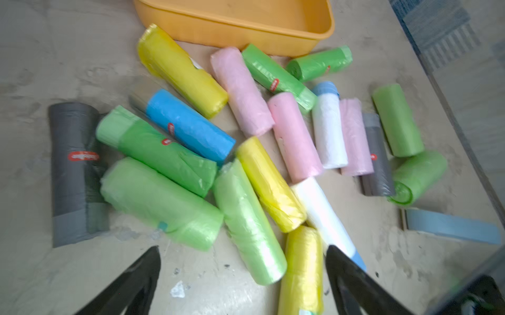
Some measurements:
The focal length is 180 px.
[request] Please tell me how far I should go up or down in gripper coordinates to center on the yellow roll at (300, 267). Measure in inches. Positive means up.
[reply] -5.3
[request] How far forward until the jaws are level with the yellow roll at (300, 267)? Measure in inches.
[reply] 3.0
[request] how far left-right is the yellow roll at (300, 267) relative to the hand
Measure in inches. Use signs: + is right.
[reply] +2.8
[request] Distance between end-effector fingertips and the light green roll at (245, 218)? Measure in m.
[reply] 0.121
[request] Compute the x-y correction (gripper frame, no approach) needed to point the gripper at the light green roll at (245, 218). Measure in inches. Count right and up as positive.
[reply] [+0.1, -2.9]
